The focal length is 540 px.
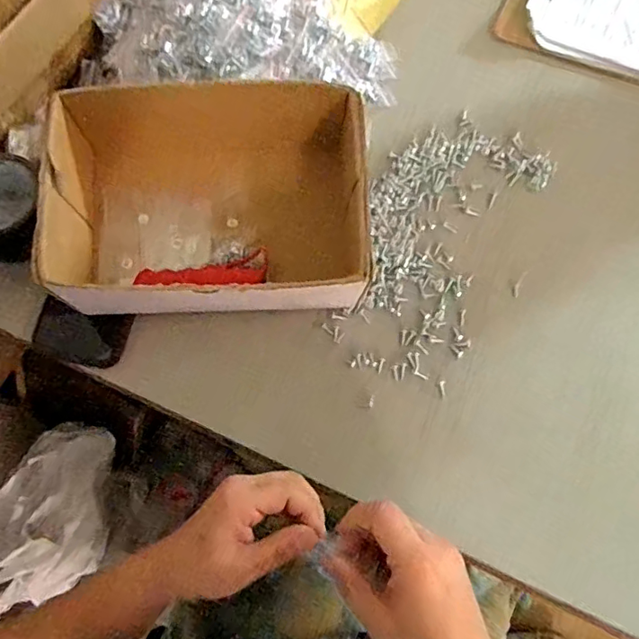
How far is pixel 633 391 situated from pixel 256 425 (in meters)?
0.32

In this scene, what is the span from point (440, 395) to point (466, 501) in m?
0.09

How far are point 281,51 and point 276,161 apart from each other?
152mm

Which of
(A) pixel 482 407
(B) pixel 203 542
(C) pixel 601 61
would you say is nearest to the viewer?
(B) pixel 203 542

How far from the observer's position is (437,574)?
0.30 m

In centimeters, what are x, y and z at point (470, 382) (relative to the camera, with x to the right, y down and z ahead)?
(13.0, 5.5, 46.6)

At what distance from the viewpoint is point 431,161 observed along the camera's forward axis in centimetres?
55.2

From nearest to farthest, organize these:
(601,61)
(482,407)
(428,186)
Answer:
(482,407) < (428,186) < (601,61)

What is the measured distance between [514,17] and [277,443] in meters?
0.54

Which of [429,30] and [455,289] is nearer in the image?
[455,289]

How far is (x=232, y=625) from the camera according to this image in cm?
51.1

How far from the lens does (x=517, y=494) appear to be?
42.6 cm

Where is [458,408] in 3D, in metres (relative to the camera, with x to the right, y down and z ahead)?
(0.118, 0.076, 0.457)

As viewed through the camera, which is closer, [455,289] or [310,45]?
[455,289]

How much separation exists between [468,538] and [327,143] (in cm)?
33.9

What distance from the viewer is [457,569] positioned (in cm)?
31.7

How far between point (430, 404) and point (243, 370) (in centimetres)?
16.6

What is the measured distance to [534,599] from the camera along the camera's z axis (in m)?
0.91

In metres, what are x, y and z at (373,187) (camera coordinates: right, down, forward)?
(0.052, -0.128, 0.538)

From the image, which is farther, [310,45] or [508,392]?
[310,45]

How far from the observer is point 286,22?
0.56 meters

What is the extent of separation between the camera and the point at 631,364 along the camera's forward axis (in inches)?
18.54

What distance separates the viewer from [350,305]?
1.619 ft
